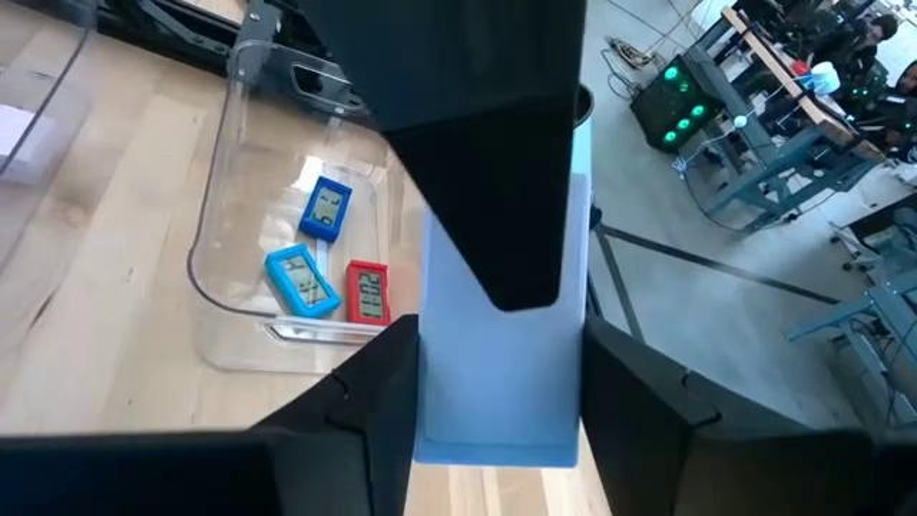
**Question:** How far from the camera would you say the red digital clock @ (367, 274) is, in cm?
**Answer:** 41.7 centimetres

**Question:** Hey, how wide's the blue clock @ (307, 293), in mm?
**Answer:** 35 millimetres

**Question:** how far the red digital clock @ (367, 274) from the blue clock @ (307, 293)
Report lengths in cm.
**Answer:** 5.9 centimetres

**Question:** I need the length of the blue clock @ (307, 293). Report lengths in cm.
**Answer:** 6.4 centimetres

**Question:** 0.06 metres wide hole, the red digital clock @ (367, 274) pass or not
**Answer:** yes

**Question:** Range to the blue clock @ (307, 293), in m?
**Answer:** 0.377 metres

